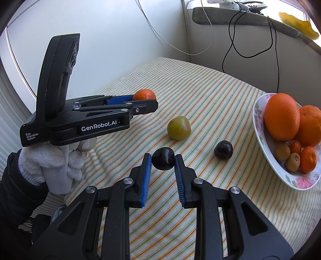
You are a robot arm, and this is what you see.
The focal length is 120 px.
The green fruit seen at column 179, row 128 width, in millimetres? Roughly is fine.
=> Roughly 32 mm.
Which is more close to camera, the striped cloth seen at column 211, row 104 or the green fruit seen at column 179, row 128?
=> The green fruit is closest.
